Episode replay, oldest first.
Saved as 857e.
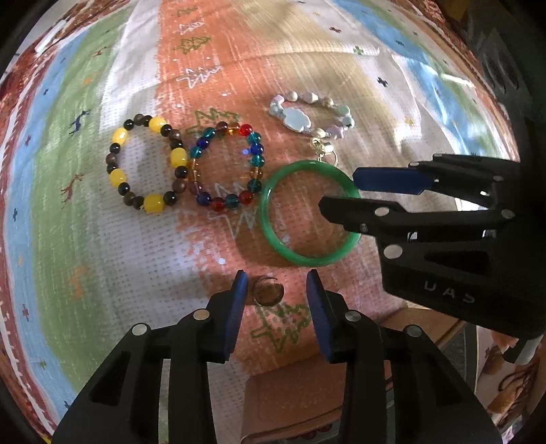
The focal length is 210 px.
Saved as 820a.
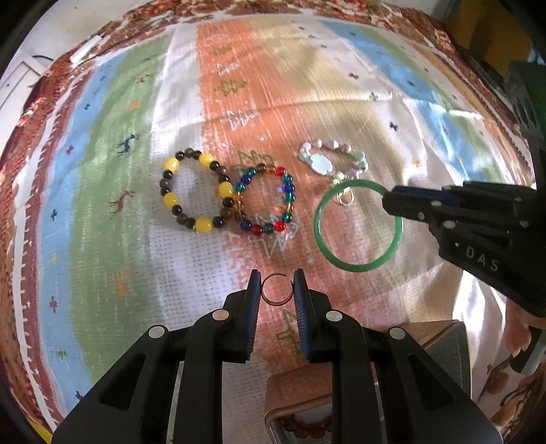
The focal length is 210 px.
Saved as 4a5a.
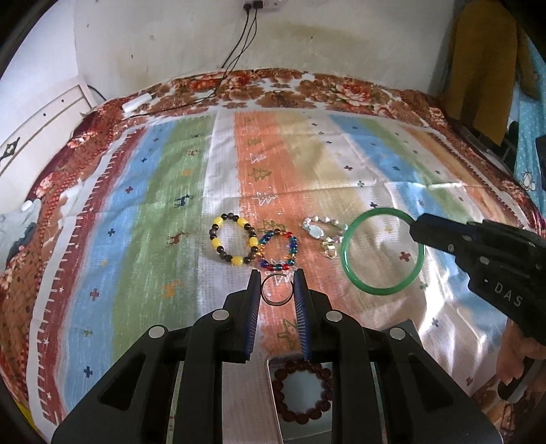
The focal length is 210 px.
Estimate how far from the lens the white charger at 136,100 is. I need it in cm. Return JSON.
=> {"value_cm": 65.4}
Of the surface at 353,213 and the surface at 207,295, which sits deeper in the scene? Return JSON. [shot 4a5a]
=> {"value": "surface at 353,213"}
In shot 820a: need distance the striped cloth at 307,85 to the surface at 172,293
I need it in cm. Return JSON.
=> {"value_cm": 28.4}
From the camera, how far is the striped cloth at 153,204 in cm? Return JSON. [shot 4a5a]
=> {"value_cm": 32.4}
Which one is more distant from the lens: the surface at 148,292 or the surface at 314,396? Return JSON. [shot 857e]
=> {"value": "surface at 148,292"}
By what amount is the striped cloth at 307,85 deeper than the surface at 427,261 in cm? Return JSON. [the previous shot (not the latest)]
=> {"value_cm": 6.6}
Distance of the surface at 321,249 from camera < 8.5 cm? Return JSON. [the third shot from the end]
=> {"value": false}
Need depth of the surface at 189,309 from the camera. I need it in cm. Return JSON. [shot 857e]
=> {"value_cm": 11.5}
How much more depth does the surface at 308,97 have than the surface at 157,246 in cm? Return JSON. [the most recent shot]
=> {"value_cm": 46.6}
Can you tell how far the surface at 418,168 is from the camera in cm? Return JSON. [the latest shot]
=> {"value_cm": 46.3}
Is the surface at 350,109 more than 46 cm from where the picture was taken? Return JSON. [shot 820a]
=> {"value": false}
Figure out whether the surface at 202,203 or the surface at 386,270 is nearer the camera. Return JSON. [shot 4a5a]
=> {"value": "surface at 386,270"}
